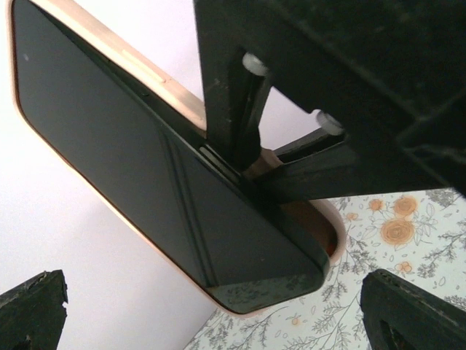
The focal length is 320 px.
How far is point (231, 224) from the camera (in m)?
0.111
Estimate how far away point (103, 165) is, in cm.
13.4
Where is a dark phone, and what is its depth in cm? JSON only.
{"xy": [122, 138], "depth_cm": 11.6}
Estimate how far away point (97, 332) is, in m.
0.442
